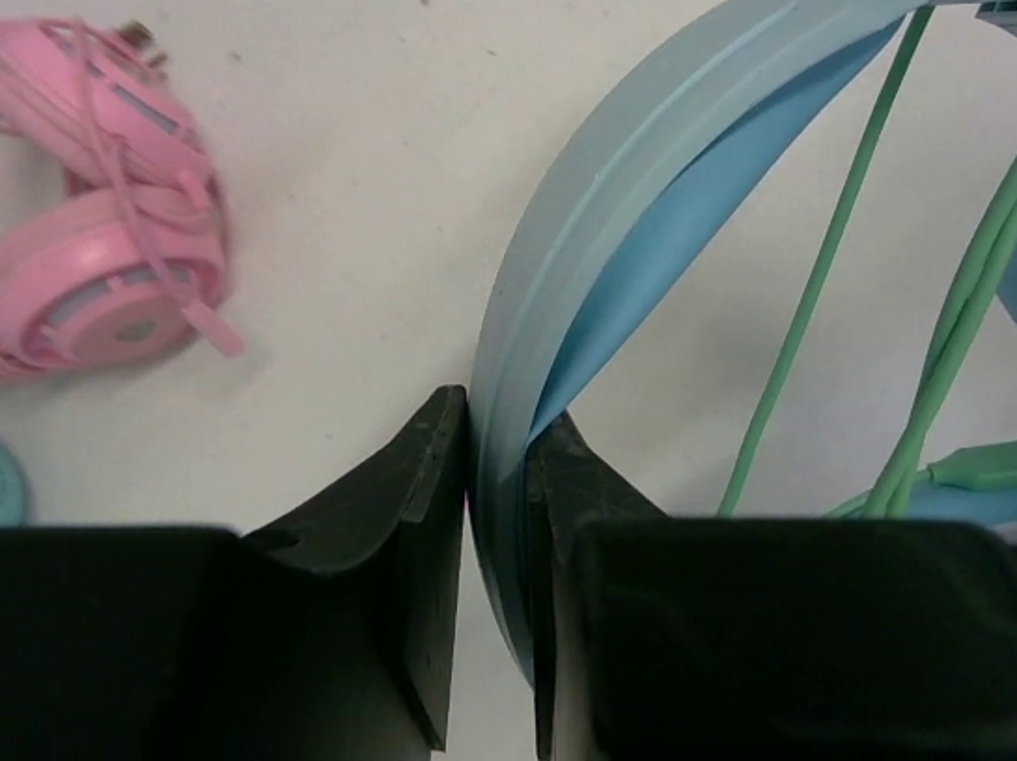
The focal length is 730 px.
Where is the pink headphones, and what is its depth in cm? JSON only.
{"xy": [105, 280], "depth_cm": 30.3}
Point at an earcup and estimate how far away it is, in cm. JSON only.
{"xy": [68, 295], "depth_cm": 29.9}
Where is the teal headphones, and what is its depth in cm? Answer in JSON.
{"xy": [650, 178], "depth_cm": 10.3}
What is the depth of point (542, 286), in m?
0.110
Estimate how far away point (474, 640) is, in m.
0.385
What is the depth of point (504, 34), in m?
0.396
